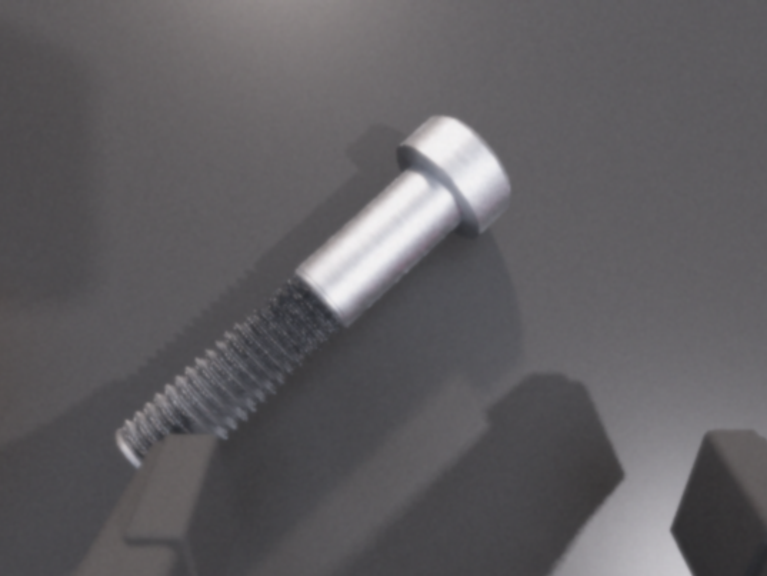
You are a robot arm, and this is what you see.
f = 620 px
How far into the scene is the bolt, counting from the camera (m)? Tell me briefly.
From the viewpoint of this photo, the bolt is 0.090 metres away.
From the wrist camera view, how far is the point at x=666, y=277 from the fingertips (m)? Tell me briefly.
Distance from the claw tips to the point at x=666, y=277 is estimated at 0.055 metres.
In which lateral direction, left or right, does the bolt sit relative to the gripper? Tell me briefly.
Relative to my fingers, the bolt is on my left.
